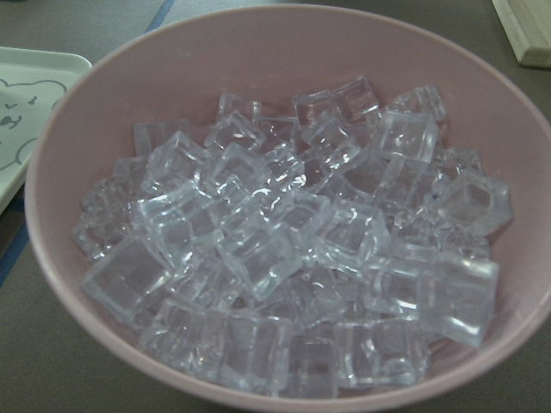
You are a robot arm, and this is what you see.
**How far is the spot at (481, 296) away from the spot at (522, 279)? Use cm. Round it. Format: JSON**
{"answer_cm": 2}

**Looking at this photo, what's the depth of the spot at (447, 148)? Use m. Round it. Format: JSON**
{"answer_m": 0.20}

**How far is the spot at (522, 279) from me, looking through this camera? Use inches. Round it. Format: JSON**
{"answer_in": 6}

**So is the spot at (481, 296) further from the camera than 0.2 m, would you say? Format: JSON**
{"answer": false}

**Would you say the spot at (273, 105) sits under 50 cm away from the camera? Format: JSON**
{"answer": true}

